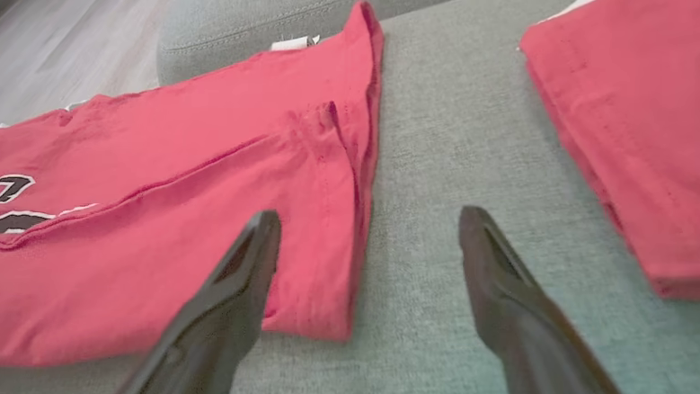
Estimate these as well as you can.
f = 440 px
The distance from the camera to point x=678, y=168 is 4.8 in.
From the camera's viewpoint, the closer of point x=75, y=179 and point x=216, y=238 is point x=216, y=238.
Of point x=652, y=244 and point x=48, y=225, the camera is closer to point x=652, y=244.
